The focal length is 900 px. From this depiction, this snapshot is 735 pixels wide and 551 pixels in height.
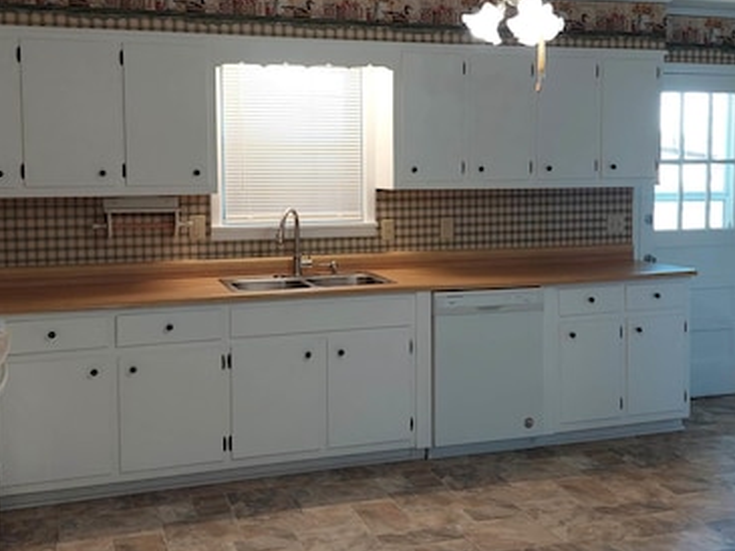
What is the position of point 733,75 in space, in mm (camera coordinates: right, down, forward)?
(2322, -1268, 5581)

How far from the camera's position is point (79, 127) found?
4237mm

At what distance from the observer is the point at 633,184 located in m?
5.18

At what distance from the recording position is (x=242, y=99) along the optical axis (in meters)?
4.74

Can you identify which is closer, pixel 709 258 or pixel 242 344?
pixel 242 344

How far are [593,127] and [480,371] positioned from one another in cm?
156

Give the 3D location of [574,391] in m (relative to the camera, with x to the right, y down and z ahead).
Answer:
(1.10, 0.61, 4.80)

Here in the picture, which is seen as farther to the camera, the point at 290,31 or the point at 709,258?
the point at 709,258

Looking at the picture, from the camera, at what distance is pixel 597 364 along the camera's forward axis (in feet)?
15.8

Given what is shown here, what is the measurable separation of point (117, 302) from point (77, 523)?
93 cm

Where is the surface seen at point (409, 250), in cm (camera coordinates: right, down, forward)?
(24, -14, 506)

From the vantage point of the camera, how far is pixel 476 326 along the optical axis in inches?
180

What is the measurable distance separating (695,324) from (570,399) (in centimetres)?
141

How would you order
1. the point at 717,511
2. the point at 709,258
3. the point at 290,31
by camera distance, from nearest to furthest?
the point at 717,511 → the point at 290,31 → the point at 709,258

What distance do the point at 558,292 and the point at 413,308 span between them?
0.80 m

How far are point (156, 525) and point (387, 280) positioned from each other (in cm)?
162

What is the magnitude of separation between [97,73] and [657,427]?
11.5 feet

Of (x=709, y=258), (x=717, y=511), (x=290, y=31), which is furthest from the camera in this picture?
(x=709, y=258)

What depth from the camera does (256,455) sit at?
170 inches

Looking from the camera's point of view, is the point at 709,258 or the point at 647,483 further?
the point at 709,258

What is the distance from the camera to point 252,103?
4757mm

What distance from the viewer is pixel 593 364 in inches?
190

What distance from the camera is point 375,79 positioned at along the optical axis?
4904mm
